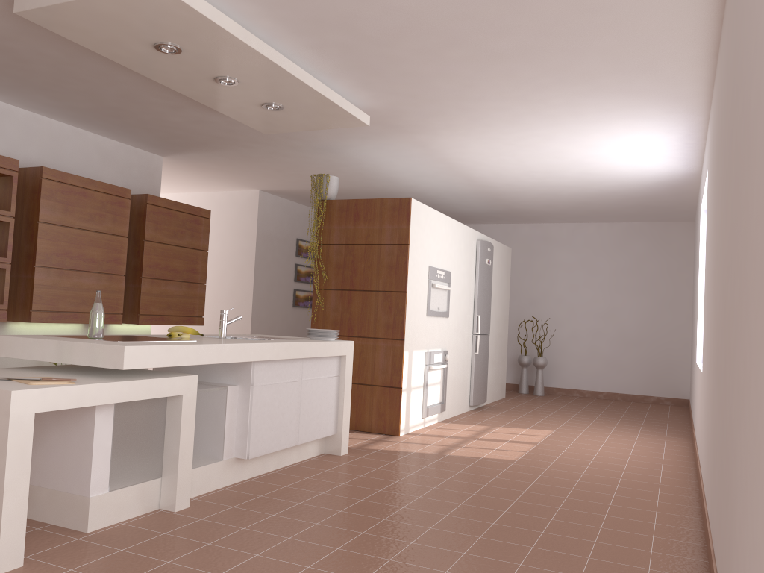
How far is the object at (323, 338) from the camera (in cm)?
464.5
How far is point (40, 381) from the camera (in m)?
2.67
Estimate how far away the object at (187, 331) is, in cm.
371.6
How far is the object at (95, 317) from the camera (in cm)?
318.0
